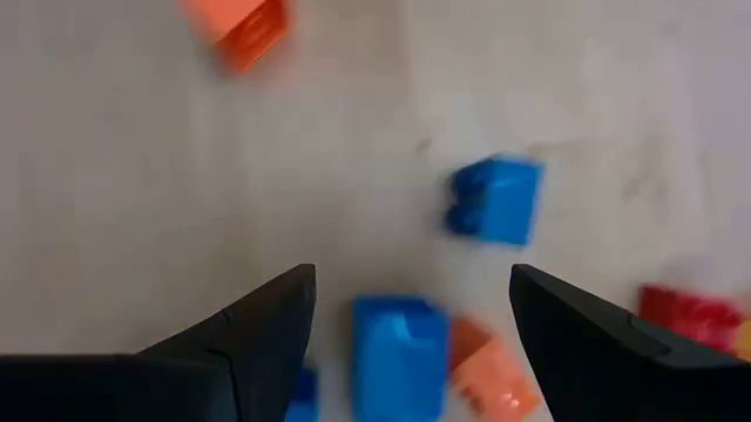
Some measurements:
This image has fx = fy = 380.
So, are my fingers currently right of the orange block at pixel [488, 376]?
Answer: no
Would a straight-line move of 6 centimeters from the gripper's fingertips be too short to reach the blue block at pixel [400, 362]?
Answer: no
